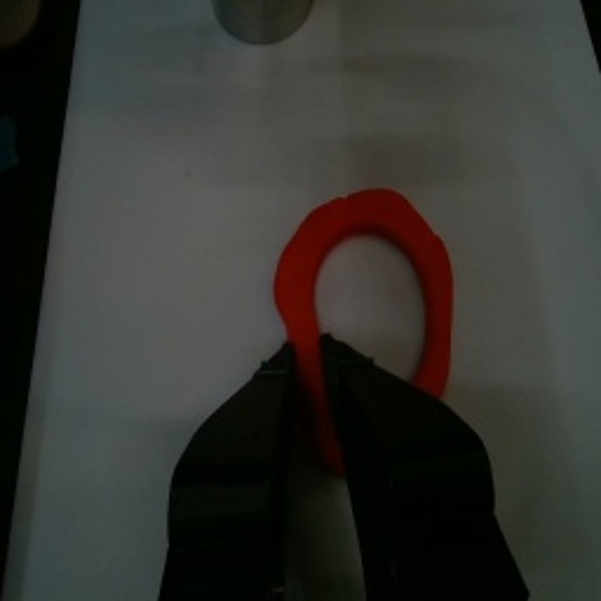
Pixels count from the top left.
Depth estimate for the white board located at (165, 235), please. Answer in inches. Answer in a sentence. Relative to the camera, the white board located at (165, 235) sits at a depth of 6.2 in.
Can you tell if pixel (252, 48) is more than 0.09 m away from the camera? yes
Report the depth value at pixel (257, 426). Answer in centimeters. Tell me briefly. Measured from the camera, pixel (257, 426) is 8.7 cm away.
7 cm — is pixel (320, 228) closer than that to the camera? no
